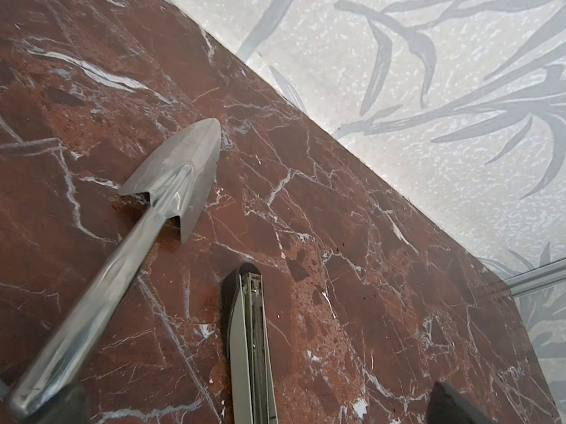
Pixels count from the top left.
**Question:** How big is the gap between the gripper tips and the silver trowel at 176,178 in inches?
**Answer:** Something like 8.0 inches.

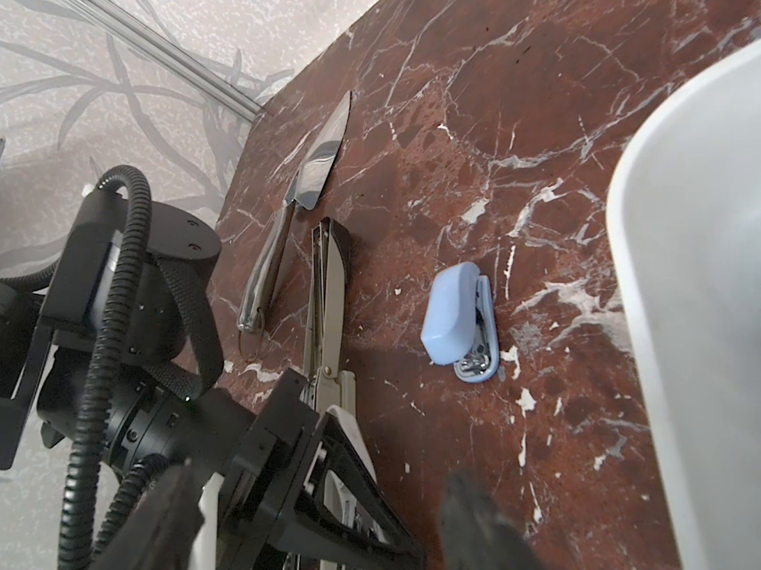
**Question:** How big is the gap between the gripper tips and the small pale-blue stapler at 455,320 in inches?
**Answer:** Something like 6.9 inches.

